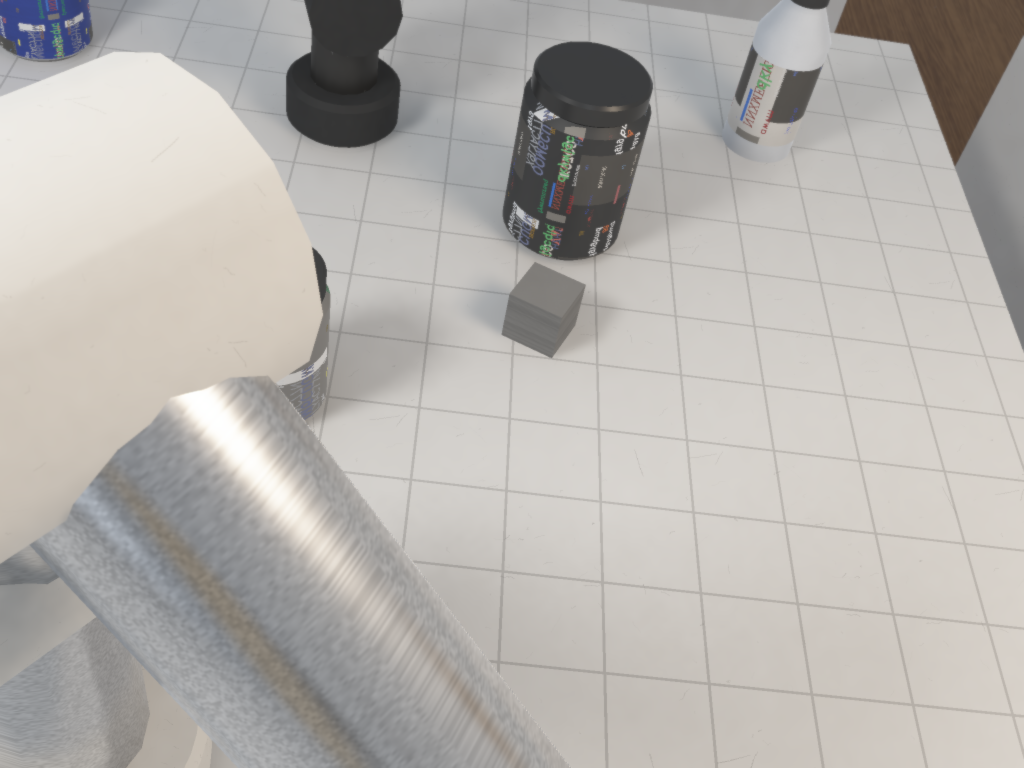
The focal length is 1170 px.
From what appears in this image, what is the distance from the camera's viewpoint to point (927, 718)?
578 mm

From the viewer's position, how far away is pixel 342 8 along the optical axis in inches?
29.23

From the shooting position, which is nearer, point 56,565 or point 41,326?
point 41,326

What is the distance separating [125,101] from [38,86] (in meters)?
0.03

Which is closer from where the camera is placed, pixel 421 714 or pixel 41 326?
pixel 41 326

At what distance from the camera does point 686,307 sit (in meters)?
0.76

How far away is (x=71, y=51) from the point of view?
83.6cm

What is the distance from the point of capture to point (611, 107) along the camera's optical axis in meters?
0.69

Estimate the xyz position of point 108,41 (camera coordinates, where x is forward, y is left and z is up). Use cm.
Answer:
(86.4, 29.9, 25.4)

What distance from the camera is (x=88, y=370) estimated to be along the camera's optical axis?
0.23m

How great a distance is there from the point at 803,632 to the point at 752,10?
86.1cm

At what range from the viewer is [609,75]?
0.71 m

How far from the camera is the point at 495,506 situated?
2.060ft

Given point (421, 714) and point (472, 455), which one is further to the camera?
point (472, 455)

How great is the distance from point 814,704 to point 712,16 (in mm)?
656

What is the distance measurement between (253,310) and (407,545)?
360mm

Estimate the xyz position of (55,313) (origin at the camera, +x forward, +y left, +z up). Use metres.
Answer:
(0.224, 0.087, 0.014)

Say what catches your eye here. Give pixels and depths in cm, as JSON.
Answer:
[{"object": "cube", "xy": [543, 309], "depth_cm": 68.7}]
